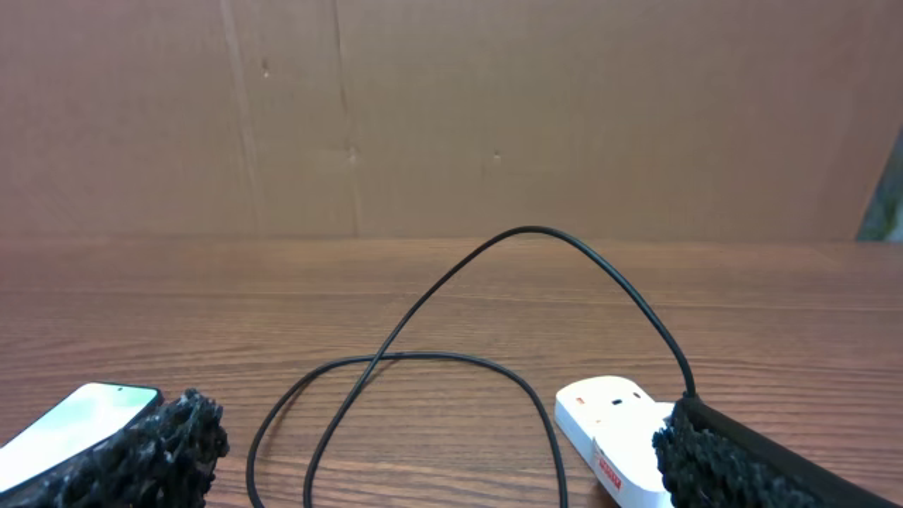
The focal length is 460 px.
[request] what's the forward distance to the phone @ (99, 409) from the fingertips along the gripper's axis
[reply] 18.9 cm
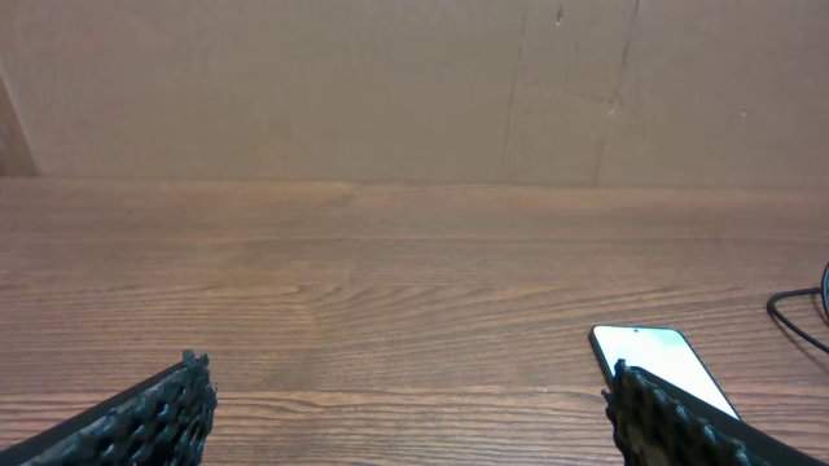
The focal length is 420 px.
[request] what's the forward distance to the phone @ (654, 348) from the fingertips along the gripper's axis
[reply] 18.5 cm
